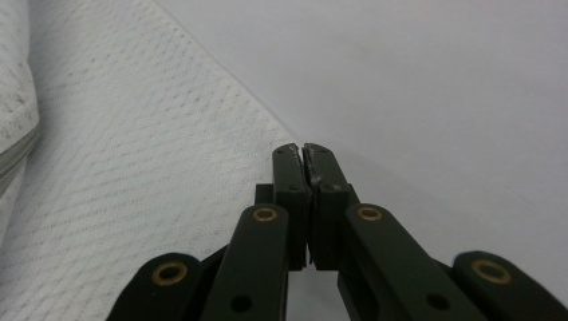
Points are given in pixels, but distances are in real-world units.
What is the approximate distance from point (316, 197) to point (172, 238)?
5.4cm

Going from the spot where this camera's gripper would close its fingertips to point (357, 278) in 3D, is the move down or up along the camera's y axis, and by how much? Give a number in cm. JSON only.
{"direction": "down", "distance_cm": 2.2}

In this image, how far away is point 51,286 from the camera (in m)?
0.09

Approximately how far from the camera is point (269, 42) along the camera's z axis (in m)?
0.15

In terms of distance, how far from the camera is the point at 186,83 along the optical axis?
14.0 centimetres

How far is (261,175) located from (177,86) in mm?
68

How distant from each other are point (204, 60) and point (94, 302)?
110 millimetres

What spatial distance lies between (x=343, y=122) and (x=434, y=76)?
48mm

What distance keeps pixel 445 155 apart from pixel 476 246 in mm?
36

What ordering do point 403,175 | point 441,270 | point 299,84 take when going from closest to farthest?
point 441,270 → point 403,175 → point 299,84

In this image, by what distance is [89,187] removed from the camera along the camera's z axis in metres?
0.11

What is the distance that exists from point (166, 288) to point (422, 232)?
9.1 centimetres

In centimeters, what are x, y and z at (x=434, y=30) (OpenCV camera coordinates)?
(7.5, -6.5, 14.4)

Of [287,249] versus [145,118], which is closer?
[287,249]

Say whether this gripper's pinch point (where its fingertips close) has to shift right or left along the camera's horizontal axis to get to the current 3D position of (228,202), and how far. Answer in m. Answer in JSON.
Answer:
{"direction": "left", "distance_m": 0.029}

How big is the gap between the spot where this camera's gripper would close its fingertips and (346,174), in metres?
0.02

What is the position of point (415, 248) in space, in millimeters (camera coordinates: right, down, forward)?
(27, 18, 60)

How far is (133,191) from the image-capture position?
111 mm

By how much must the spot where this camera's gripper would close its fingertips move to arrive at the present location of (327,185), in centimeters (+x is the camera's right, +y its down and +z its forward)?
(0.3, 0.0, -3.4)

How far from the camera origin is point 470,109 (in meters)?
0.12

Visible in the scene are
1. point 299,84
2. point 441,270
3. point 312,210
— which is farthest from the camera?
point 299,84

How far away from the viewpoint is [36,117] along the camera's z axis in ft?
0.43

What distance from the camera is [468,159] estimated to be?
0.380 feet

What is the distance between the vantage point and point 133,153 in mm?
123

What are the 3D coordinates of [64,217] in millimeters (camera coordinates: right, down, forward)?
(-80, 21, 106)

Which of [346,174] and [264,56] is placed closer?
[346,174]

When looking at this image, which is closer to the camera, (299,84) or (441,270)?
(441,270)
